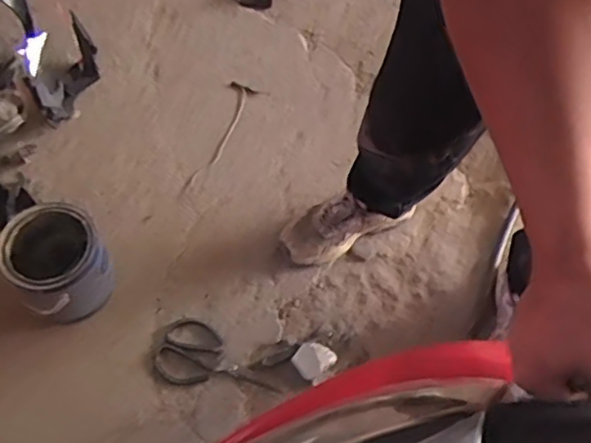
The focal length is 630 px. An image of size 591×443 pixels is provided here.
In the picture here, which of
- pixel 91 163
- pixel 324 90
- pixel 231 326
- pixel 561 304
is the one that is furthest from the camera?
pixel 324 90

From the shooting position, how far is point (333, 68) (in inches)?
56.44

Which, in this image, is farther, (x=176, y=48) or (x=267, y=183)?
(x=176, y=48)

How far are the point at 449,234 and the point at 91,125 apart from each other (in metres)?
0.77

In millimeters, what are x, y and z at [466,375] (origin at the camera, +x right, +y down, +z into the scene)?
(142, 128, 519)

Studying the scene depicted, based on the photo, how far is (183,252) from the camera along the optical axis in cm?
118.0

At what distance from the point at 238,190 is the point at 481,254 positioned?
50.5 centimetres

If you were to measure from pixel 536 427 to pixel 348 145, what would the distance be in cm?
97.5

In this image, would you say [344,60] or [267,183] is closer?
[267,183]

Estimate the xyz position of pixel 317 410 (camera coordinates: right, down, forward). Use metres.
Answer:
(0.018, 0.158, 0.519)

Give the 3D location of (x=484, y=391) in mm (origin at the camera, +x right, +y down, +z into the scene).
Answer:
(150, 135, 496)

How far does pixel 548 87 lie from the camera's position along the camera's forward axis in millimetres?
368

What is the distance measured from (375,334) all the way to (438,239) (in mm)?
249

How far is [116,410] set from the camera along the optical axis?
103.7 centimetres

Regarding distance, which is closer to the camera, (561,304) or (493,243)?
(561,304)

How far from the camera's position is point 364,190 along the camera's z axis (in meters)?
1.09

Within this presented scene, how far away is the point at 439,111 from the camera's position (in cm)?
79.1

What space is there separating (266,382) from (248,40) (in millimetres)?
791

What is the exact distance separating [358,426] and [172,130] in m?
0.95

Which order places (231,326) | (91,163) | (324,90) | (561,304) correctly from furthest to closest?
(324,90) → (91,163) → (231,326) → (561,304)

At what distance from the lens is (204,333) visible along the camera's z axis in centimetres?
110.9

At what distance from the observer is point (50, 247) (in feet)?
3.65

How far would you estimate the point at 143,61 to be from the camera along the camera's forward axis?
4.603ft
